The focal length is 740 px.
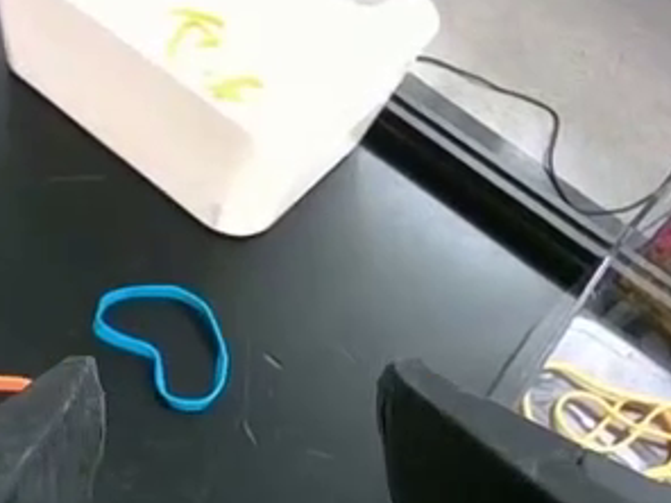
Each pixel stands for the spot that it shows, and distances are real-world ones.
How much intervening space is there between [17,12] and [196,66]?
4.12 inches

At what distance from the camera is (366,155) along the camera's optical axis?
0.421 meters

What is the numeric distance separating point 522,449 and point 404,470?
23 millimetres

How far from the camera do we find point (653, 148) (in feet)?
6.339

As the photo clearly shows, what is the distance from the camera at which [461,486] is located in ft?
0.277

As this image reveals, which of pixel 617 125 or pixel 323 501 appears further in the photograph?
pixel 617 125

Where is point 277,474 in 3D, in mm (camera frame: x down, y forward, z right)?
(91, 301, -24)

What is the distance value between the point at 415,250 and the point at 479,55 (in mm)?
1652

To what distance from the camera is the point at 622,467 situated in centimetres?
7.8

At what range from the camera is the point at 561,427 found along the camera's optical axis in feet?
1.163

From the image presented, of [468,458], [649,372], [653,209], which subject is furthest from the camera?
[649,372]

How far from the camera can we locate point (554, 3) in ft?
7.125

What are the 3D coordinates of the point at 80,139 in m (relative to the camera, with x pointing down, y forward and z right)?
(-0.058, 0.363, -0.131)

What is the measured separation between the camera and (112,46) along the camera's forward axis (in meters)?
0.305

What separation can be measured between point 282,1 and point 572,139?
156.8cm

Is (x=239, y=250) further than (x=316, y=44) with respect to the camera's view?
No

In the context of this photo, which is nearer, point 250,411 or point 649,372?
point 250,411

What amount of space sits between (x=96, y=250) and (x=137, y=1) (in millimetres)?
168

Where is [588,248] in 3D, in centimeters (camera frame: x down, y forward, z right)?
(-0.1, 40.8, 12.5)

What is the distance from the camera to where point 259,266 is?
35.5 centimetres

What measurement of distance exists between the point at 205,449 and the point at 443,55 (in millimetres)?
1727

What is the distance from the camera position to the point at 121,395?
29.6 cm

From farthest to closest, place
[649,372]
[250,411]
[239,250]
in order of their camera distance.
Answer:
[649,372] > [239,250] > [250,411]
